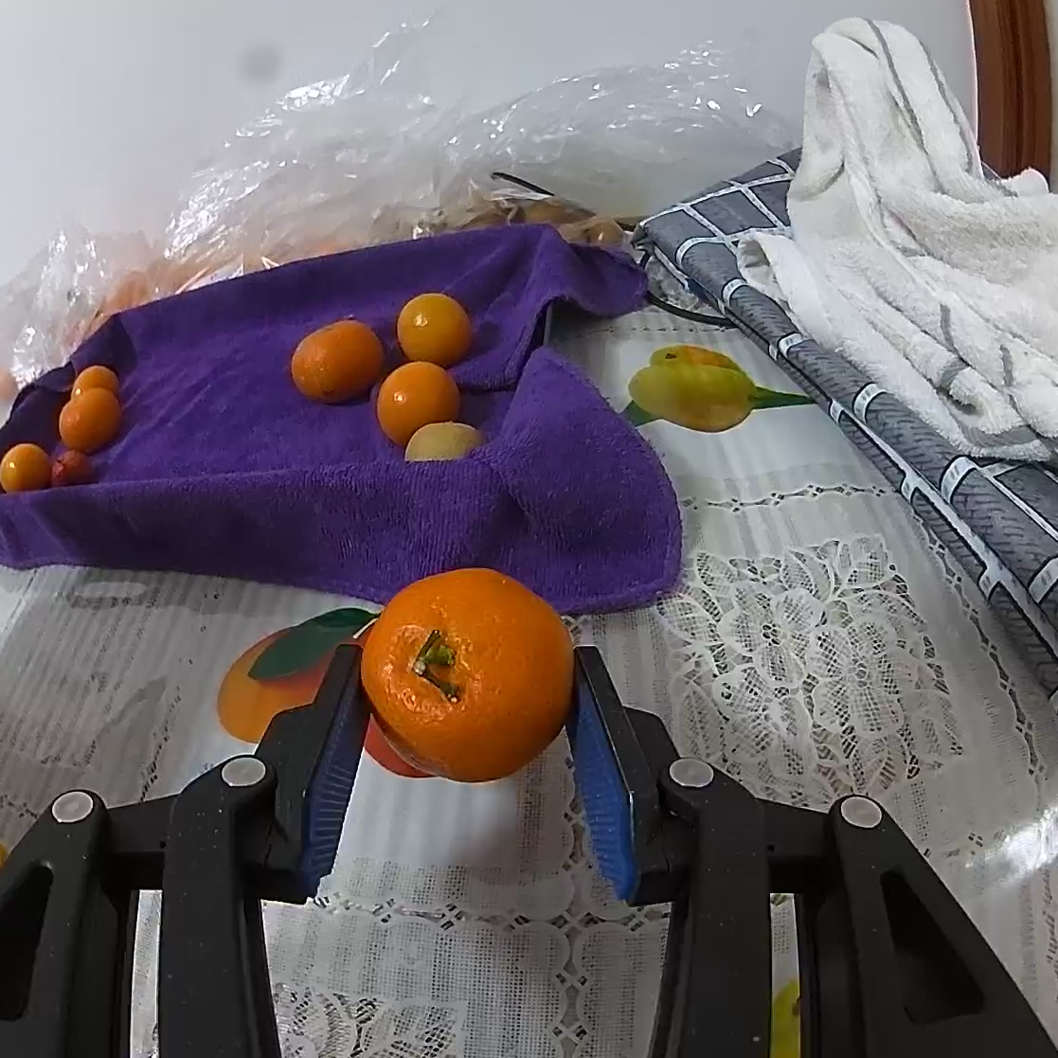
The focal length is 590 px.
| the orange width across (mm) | 39 |
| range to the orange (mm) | 96 |
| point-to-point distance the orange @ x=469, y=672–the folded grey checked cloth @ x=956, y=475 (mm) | 150 |
